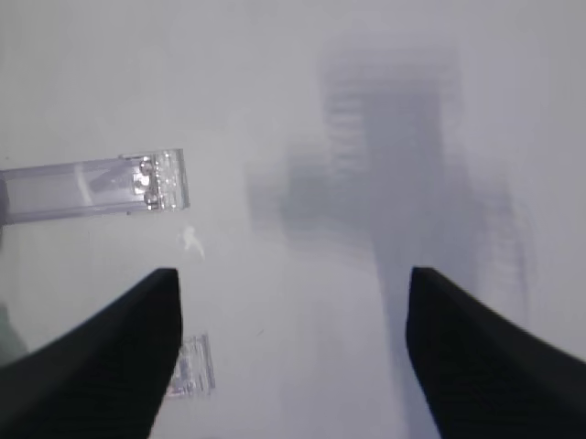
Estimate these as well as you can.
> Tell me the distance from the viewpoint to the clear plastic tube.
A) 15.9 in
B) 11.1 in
B
